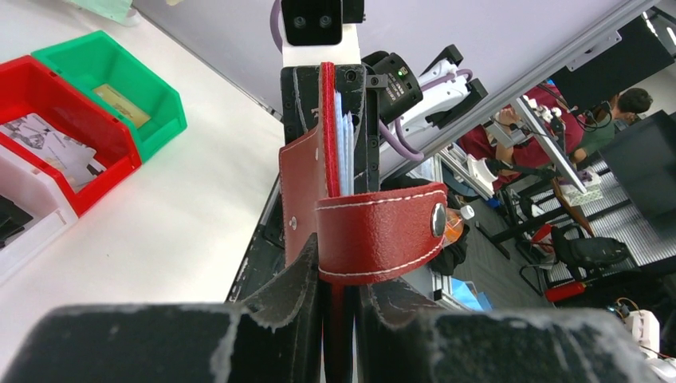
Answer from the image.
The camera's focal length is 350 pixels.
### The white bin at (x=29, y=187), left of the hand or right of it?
left

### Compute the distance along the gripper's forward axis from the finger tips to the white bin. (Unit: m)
0.173

